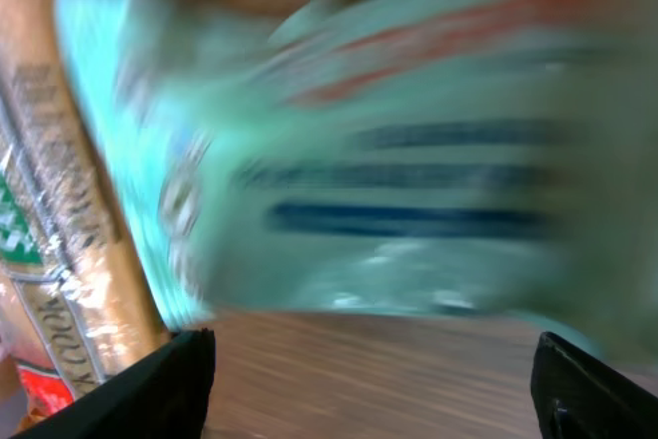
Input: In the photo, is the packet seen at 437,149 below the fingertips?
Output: no
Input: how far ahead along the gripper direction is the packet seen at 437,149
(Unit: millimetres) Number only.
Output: 18
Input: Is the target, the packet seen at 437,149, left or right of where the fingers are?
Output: right
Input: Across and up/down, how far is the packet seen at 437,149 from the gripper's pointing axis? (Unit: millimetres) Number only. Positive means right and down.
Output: (15, -41)
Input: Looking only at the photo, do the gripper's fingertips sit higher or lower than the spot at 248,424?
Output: higher
